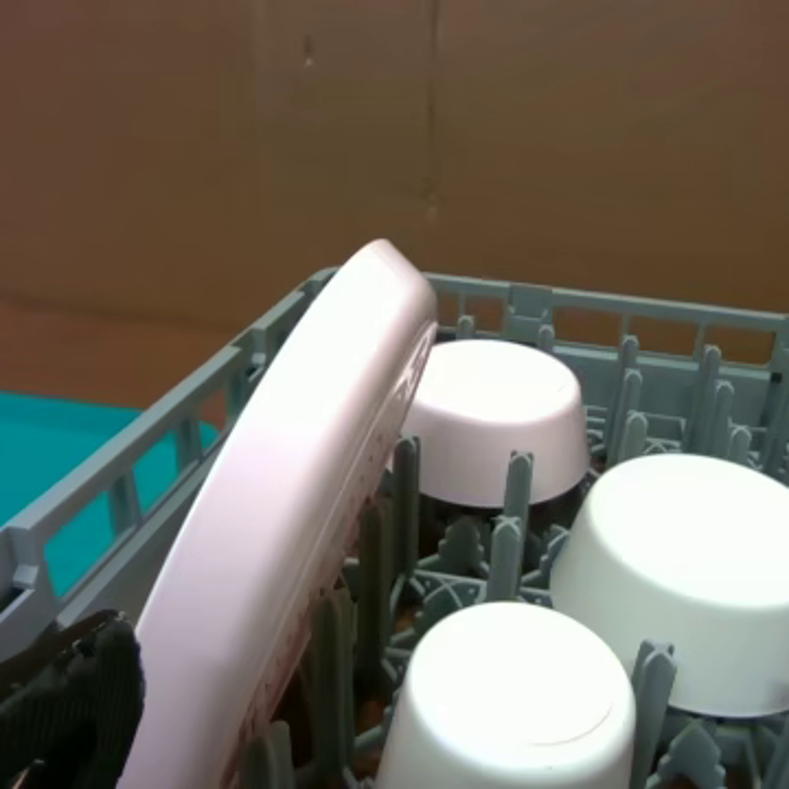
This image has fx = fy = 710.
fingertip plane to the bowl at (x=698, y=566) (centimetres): 13.0
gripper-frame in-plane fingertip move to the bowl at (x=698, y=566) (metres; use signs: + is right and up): (0.077, -0.088)
